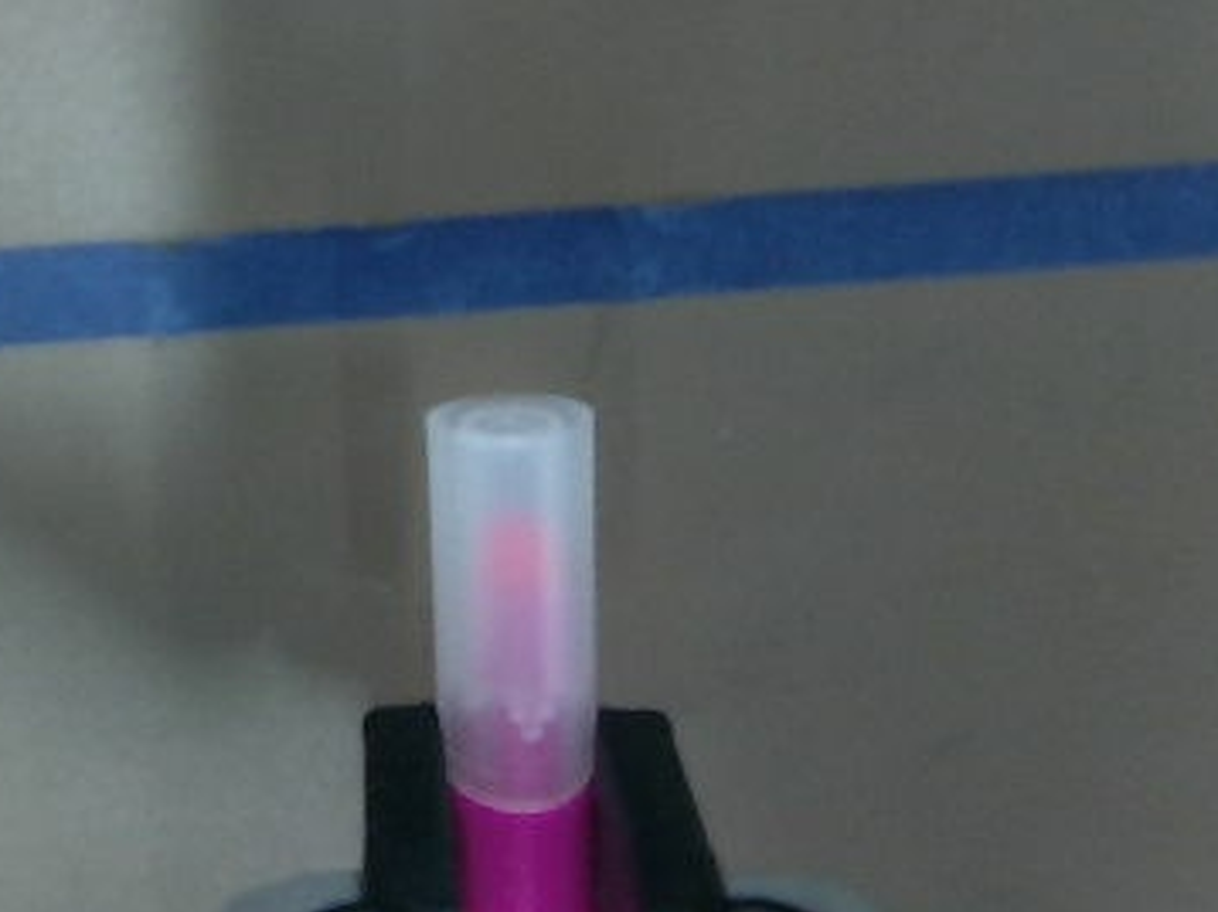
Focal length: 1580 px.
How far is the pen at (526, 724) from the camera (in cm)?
13.7
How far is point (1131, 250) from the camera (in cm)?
16.2
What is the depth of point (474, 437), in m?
0.141
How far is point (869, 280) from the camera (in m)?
0.161
